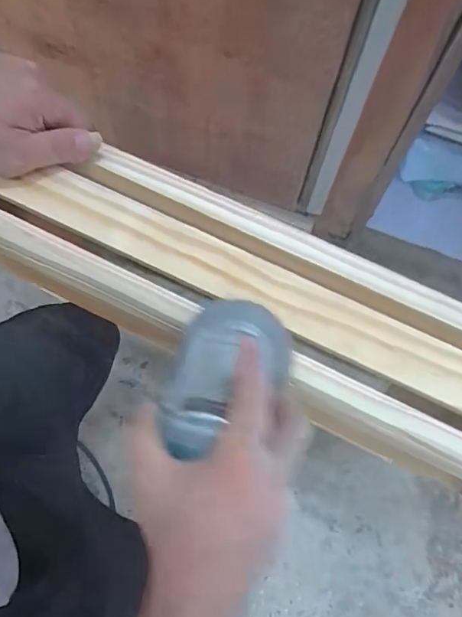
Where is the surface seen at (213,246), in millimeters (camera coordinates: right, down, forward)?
(-15, -40, 365)

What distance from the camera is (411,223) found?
762 millimetres

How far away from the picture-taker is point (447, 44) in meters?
0.466

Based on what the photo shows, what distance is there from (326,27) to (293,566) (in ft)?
2.581

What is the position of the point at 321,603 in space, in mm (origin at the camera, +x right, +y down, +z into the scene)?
(165, 546, 698)

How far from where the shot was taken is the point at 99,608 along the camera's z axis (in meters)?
0.466

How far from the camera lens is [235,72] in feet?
1.810

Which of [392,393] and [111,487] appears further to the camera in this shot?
[111,487]

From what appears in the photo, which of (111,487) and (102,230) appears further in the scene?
(111,487)

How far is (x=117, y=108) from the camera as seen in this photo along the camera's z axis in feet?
2.153

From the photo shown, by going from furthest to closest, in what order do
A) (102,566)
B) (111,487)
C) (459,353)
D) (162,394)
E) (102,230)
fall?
(111,487) > (102,566) > (102,230) > (459,353) > (162,394)

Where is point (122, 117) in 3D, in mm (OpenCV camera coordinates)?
(-152, -245, 664)

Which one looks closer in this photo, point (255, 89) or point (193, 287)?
point (193, 287)

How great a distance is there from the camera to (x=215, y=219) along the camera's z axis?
1.220 feet

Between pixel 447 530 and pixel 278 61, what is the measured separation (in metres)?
0.818

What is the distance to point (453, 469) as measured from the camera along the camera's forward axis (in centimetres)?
33.8

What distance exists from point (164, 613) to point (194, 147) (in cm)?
58.7

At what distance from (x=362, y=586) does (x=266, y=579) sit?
0.579ft

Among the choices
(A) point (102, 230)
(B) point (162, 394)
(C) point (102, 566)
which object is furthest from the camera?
(C) point (102, 566)

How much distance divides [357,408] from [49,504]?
16.03 inches

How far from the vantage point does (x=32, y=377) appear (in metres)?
0.548

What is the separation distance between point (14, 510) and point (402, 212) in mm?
717

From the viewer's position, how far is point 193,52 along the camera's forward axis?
539mm
